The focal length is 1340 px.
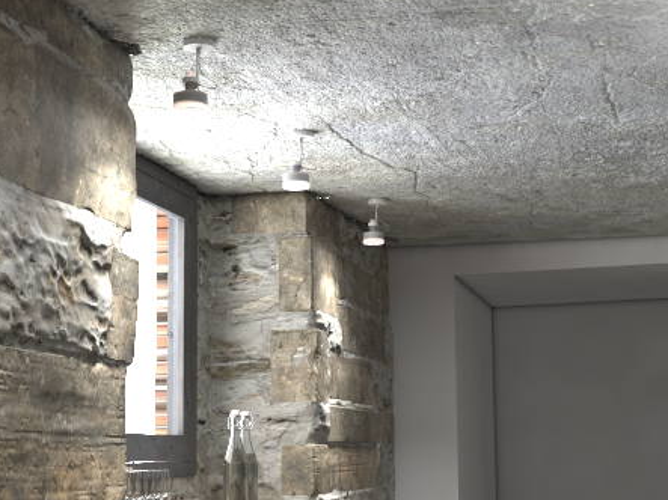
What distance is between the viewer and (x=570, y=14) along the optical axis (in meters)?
2.79

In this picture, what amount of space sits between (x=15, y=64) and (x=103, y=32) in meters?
0.45

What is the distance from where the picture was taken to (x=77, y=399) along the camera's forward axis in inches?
105

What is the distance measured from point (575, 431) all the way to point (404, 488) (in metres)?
1.54

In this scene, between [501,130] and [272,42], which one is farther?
[501,130]

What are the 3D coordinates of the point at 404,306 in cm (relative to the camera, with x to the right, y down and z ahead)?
(31, 25, 587)

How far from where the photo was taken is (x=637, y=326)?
6957mm

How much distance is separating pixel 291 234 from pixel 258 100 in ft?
3.93

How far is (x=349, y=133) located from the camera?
12.5 feet

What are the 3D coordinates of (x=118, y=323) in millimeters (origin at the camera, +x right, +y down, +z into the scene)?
(-459, 156, 2863)

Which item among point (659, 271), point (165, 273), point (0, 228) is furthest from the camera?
point (659, 271)

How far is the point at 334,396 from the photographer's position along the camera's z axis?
4776 mm

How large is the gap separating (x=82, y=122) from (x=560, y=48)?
1.08 metres

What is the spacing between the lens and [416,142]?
3.93 metres

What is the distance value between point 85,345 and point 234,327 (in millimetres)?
1917

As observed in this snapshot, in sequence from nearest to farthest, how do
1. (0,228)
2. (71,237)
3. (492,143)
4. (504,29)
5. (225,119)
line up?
(0,228), (71,237), (504,29), (225,119), (492,143)

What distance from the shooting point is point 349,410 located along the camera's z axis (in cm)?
494

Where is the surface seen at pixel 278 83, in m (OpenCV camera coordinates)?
(-0.14, -0.41, 3.30)

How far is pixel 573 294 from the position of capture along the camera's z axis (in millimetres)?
6666

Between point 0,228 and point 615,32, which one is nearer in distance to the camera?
point 0,228

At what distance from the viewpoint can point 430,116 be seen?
11.9 feet

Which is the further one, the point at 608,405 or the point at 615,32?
the point at 608,405

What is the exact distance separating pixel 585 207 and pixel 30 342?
2.94 m
